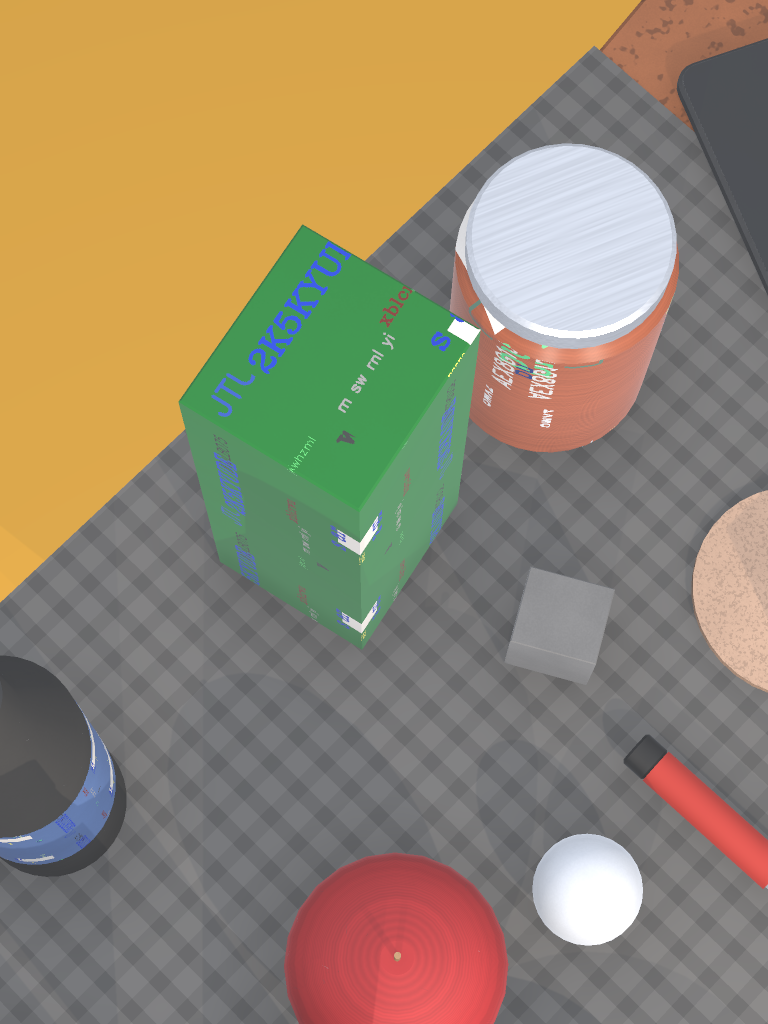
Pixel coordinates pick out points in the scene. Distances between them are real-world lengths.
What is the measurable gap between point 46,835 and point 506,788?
200mm

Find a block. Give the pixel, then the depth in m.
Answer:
(559, 625), 0.849 m

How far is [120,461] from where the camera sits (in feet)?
5.62

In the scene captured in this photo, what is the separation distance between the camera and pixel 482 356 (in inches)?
32.79

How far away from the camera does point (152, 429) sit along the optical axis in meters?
1.72

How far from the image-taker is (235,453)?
2.358ft

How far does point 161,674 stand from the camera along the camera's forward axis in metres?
0.88

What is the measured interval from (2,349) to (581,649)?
38.96 inches

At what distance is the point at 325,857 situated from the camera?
86.3cm

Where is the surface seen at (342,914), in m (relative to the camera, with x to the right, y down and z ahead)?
(-0.015, 0.147, 0.786)

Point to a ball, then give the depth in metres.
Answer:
(587, 889), 0.818 metres

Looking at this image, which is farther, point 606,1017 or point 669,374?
point 669,374

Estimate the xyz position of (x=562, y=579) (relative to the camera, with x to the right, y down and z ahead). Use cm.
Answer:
(7.1, 2.7, 85.4)

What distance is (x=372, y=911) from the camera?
2.570ft

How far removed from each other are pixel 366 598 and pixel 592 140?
0.852 ft

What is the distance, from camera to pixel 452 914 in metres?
0.79

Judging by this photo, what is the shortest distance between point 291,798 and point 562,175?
10.68 inches

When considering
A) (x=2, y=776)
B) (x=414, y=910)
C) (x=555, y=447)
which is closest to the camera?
(x=2, y=776)

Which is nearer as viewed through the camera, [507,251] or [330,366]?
[330,366]
